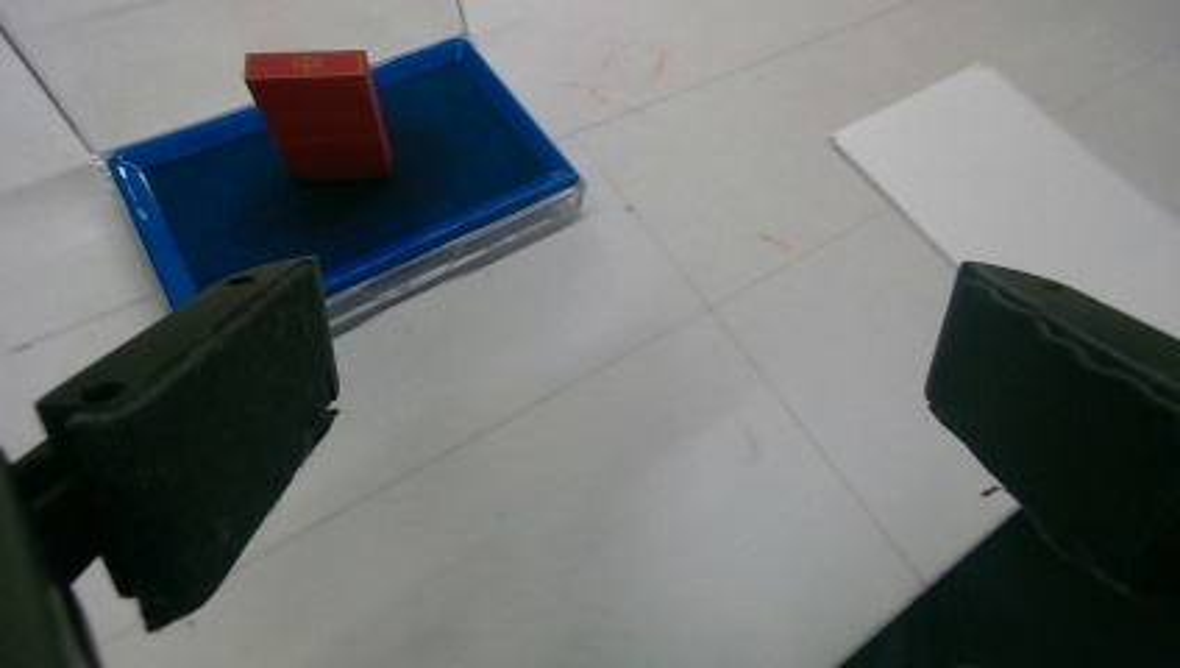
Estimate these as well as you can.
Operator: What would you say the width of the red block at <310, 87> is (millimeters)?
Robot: Best guess: 33 millimeters.
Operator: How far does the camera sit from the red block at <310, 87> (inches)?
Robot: The camera is 6.7 inches from the red block at <310, 87>.
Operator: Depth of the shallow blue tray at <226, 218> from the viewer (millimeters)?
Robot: Approximately 192 millimeters.
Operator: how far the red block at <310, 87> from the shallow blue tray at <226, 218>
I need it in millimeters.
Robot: Best guess: 55 millimeters.
